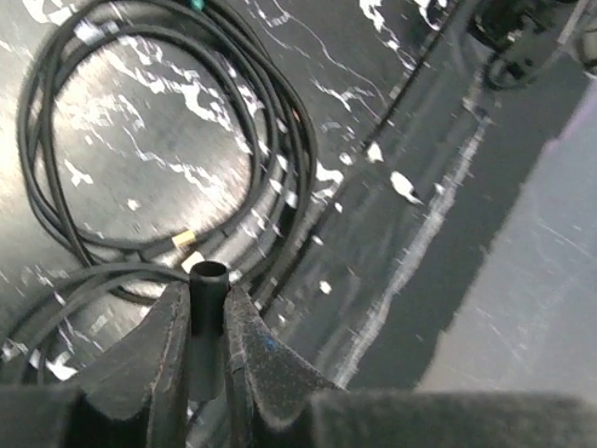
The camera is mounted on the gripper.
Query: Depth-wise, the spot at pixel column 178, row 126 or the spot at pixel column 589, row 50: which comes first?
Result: spot at pixel column 178, row 126
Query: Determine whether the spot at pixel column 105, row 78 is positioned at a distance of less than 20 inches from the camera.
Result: yes
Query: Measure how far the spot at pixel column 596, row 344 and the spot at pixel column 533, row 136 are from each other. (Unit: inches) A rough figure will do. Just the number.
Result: 7
